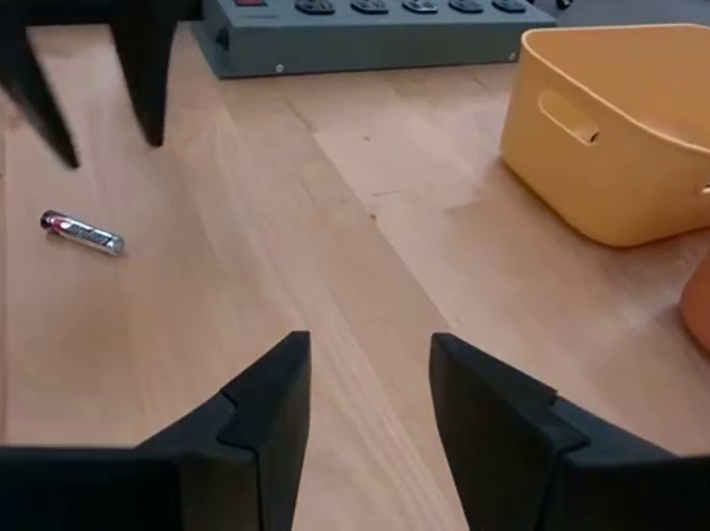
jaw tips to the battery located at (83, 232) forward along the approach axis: 13 cm
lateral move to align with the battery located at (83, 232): 13 cm to the left
